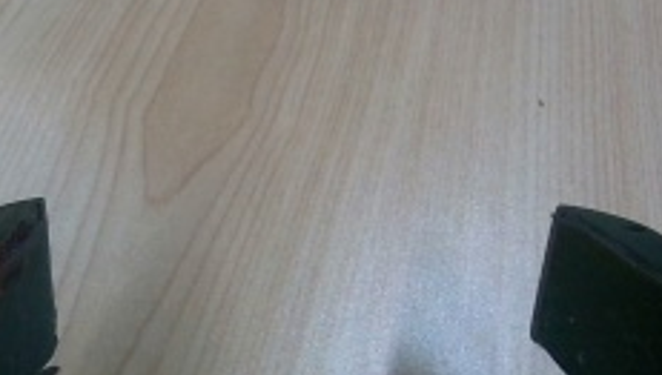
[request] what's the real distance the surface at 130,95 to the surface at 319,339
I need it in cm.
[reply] approx. 7 centimeters
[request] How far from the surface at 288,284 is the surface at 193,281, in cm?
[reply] approx. 2 centimeters
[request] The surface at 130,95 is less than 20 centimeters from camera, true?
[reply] yes
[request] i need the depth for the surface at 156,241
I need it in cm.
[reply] approx. 12 centimeters
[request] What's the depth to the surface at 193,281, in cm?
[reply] approx. 12 centimeters
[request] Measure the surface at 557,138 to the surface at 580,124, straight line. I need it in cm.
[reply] approx. 1 centimeter
